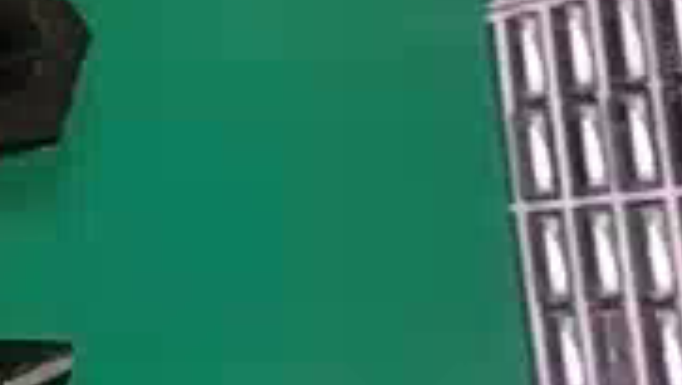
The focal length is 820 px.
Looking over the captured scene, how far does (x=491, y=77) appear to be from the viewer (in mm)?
659

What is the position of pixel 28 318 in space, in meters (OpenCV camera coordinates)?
(-0.132, 0.053, 0.363)

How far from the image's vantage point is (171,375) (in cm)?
41.3

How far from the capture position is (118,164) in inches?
15.93

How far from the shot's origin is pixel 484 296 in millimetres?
620

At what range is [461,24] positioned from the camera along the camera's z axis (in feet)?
2.09

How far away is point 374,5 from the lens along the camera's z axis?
0.56 metres

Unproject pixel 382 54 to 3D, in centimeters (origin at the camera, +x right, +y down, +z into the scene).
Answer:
(3.0, -9.6, 56.4)

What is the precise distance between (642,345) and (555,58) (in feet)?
0.75

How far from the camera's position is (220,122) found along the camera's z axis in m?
0.46

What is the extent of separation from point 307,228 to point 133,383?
142 millimetres

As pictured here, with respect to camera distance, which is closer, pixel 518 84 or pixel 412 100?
pixel 412 100

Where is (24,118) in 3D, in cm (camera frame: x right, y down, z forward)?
(-11.6, -2.8, 31.3)

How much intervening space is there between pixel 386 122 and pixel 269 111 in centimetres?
10.5

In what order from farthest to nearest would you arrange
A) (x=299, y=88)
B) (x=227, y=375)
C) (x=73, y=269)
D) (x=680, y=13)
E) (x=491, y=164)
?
(x=491, y=164) > (x=680, y=13) > (x=299, y=88) > (x=227, y=375) > (x=73, y=269)

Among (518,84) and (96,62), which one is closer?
(96,62)

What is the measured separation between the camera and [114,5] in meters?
0.41

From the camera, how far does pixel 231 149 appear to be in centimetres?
46.0

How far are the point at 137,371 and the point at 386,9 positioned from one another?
303 millimetres

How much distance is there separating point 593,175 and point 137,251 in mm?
358

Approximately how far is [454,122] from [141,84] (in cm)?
27.0

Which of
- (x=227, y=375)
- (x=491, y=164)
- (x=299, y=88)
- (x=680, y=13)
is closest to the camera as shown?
(x=227, y=375)
